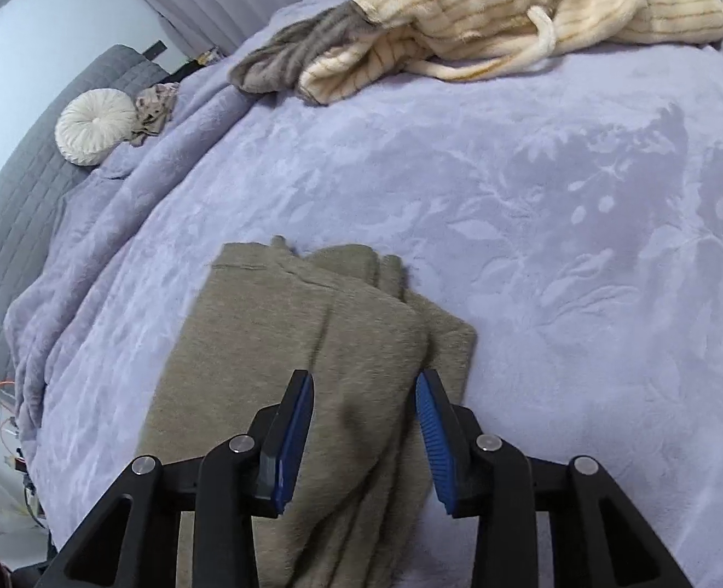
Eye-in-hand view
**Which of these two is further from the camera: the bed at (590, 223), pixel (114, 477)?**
Pixel (114, 477)

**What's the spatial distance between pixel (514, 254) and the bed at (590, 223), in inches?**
2.1 inches

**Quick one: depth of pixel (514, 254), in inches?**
7.1 inches

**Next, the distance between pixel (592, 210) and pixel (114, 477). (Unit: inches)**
20.5 inches

